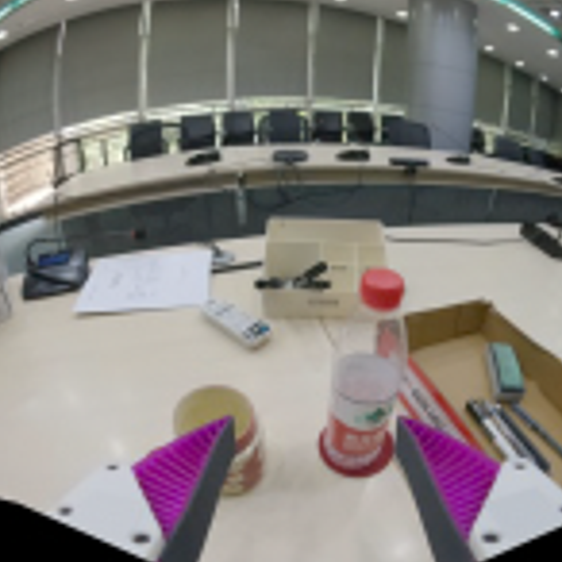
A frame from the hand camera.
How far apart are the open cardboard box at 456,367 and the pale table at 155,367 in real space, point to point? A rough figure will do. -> Around 458 mm
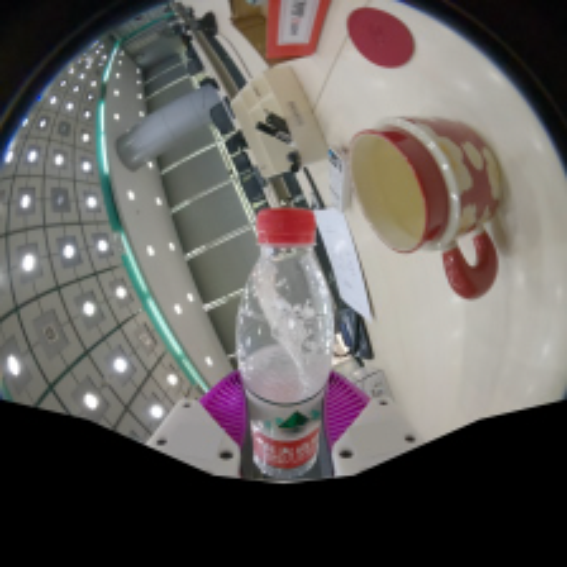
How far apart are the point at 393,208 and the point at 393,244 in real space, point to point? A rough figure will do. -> Around 25 mm
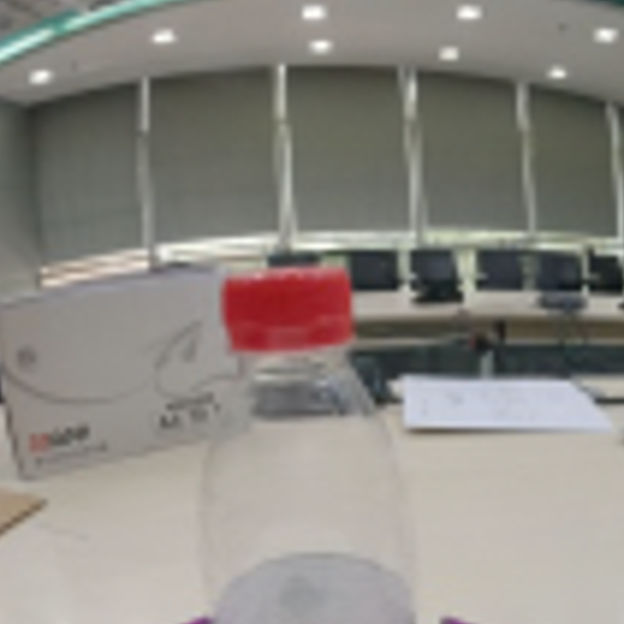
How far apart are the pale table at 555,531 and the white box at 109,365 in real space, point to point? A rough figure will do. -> Around 520 mm
